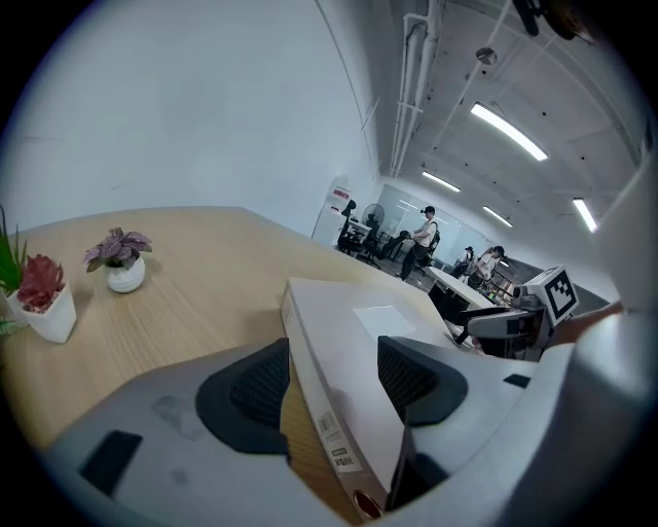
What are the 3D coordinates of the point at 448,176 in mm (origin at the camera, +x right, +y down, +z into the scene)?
(3557, -2616, 3682)

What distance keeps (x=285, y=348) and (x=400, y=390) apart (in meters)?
0.069

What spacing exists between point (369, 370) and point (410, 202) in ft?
16.938

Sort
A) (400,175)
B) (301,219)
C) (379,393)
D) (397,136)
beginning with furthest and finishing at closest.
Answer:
(400,175), (397,136), (301,219), (379,393)

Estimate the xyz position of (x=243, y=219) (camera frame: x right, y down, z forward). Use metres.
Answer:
(-0.354, -0.173, 0.563)

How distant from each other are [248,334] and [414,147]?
5.553m

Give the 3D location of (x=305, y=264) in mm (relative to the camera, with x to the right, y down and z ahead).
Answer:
(-68, 4, 409)

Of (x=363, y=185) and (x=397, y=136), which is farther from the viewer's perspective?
(x=363, y=185)

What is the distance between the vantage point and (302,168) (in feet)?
3.685

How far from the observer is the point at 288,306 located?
0.184 meters

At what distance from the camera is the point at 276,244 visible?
1.499ft

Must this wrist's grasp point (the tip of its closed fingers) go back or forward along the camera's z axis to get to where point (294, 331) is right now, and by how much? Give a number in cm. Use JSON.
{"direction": "forward", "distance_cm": 4.6}

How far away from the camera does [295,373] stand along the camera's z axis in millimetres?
141

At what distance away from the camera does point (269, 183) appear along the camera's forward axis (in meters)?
0.890

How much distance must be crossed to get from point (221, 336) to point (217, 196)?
72.9 centimetres

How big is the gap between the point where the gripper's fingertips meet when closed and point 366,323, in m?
0.077

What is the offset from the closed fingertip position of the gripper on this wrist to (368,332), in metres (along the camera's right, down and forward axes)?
(0.034, 0.025, 0.052)

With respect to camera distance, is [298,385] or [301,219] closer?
[298,385]

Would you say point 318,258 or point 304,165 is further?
point 304,165

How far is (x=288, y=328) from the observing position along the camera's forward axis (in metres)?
0.175

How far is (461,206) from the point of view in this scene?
387.4 cm

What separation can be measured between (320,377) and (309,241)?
22.04 inches

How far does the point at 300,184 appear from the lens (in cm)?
121.7

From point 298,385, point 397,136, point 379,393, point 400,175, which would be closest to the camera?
point 379,393

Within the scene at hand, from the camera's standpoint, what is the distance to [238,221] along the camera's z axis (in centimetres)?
51.7

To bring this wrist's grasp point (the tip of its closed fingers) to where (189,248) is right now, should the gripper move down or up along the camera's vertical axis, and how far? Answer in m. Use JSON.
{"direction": "up", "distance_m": 0.083}

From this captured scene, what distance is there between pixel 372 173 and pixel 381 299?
4192 millimetres
